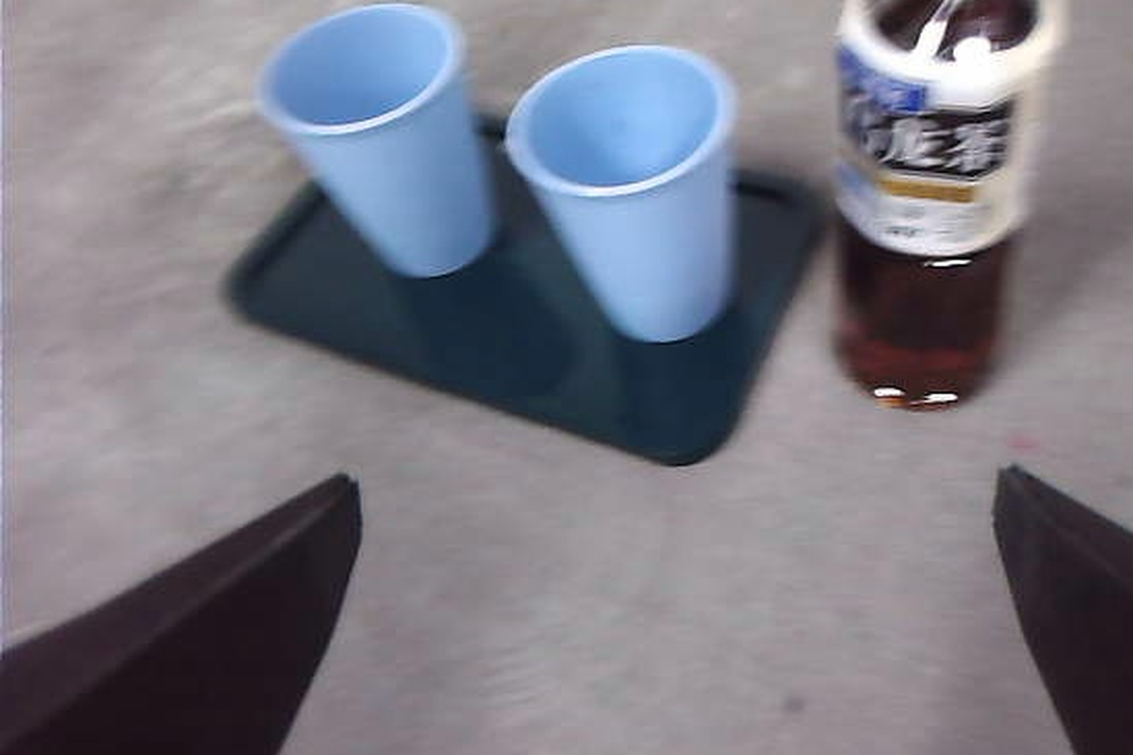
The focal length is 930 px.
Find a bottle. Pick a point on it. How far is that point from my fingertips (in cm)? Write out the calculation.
Where the fingertips would meet: at (684, 500), depth ≈ 12.3 cm
Bottle: at (946, 44), depth ≈ 24.5 cm
Ahead = object depth − fingertip depth = 24.5 − 12.3 = 12.2 cm
Right of the fingertips ≈ 7.0 cm
Down from the fingertips ≈ -9.1 cm
Straight-line distance = √(ahead² + right² + down²) = √(12.2² + 7.0² + (-9.1)²) = 16.8 cm
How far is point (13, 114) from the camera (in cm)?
57.8
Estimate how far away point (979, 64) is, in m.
0.24
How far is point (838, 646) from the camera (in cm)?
32.1
